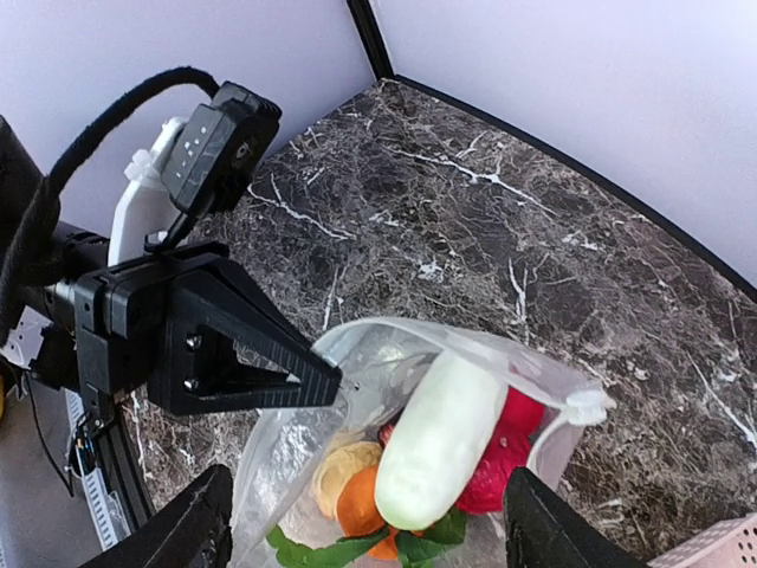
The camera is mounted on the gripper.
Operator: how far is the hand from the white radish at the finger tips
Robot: 5.3 inches.
